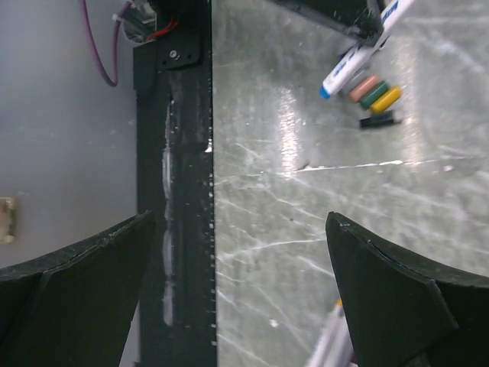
Q: Looking across the image horizontally, which side of the white marker pen near (359, 55) are the gripper fingers on?
A: left
Q: How must the blue cap near (323, 93) translate in the camera frame (left/right, up/down, forward/back) to arrive where the white marker pen near (359, 55) is?
A: 0.7 inches to the right / 0.8 inches up / 0.8 inches back
